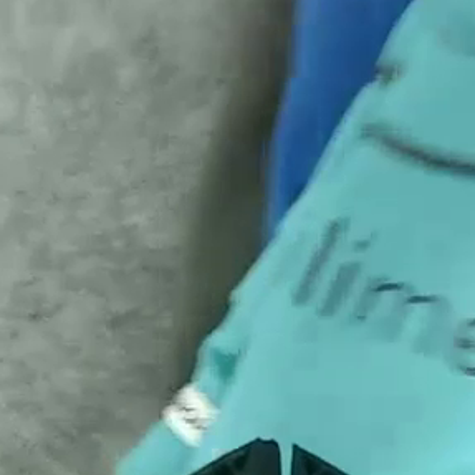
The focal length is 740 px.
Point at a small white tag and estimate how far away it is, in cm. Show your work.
Position in the image: (191, 412)
Edge pixels: (175, 434), (204, 396)
Apparent size = sqrt((204 - 175)^2 + (434 - 396)^2) = 48 px
True size ≈ 1.1 cm
Depth = focal length * true size / apparent size = 740 * 1.1 / 48 = 17.0 cm
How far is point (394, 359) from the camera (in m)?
0.173
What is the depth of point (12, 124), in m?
0.190
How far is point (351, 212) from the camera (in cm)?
16.8
